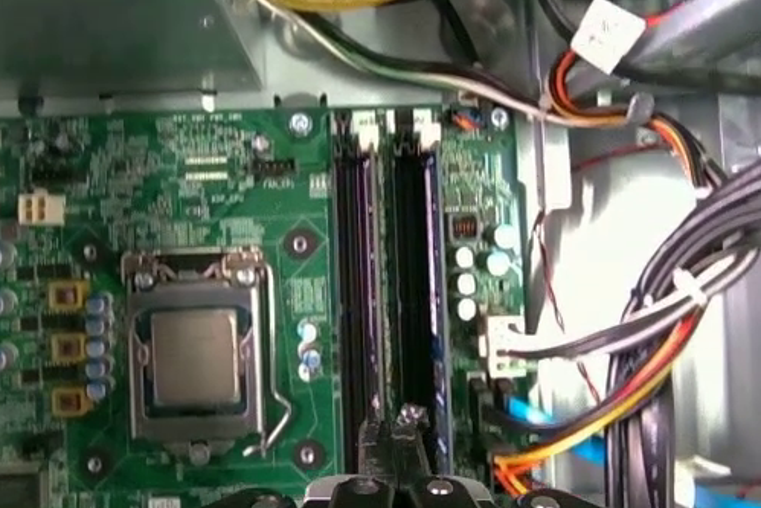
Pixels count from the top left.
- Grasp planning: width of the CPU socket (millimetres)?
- 46 millimetres
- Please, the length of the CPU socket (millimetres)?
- 66 millimetres
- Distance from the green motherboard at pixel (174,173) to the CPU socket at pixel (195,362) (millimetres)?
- 67 millimetres
